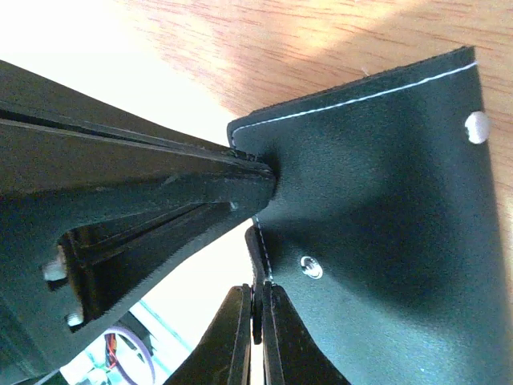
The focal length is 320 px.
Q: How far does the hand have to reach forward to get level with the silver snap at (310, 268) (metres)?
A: 0.012 m.
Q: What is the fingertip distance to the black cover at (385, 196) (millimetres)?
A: 49 mm.
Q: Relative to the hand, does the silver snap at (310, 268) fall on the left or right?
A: Right.
